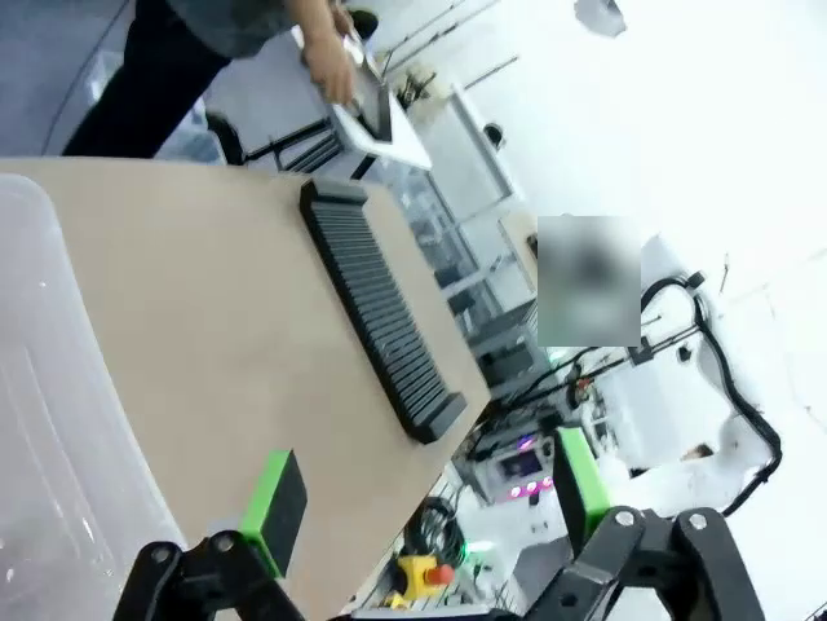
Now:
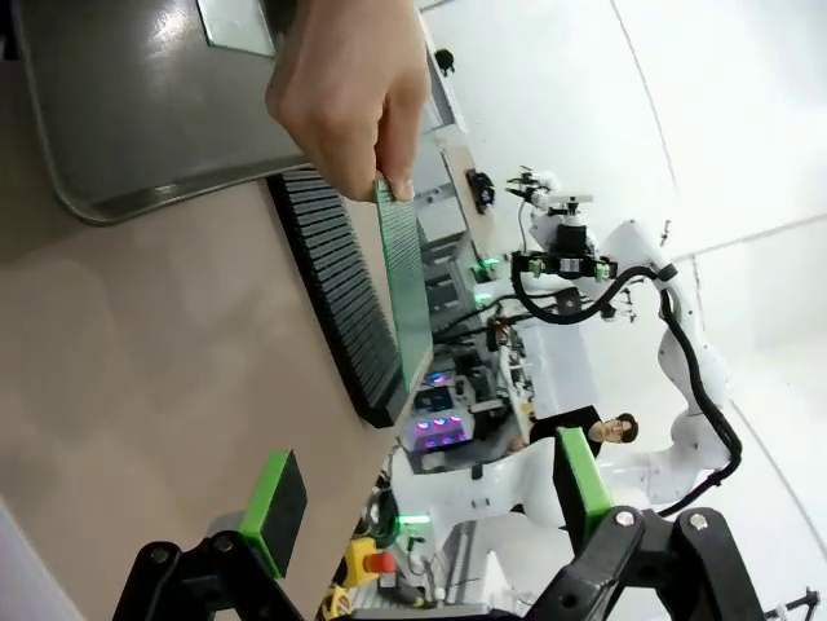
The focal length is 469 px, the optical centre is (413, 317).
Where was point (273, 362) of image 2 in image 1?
[323, 380]
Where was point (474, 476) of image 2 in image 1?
[532, 503]
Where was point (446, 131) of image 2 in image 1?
[506, 202]
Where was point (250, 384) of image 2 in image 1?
[302, 393]
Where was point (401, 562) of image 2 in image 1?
[466, 585]
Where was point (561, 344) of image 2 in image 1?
[640, 394]
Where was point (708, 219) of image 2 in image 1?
[773, 246]
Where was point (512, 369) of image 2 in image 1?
[595, 424]
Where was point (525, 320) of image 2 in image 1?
[602, 373]
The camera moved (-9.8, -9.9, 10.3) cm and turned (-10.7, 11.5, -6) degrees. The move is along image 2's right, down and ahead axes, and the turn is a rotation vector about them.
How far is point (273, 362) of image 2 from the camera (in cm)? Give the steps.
Match in image 1: (323, 380)
Lens distortion: small
Without the rotation = (323, 380) rotated by (10.7, -11.5, 6) degrees = (219, 278)
Parallax in y = 278 - 362 = -84 px
Pixels from centre = 278 - 317 = -39 px
Depth = (focal length * move down - pixels from centre * move ahead) / parallax = (469 * (-9.9) - (-39) * 10.3) / (-84) = (-4643.1 - (-401.7)) / (-84) = -4241.4 / (-84) = 50.5 cm
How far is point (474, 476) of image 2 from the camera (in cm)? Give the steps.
Match in image 1: (532, 503)
Lens distortion: too large to triangulate
Depth ≈ 90.6 cm
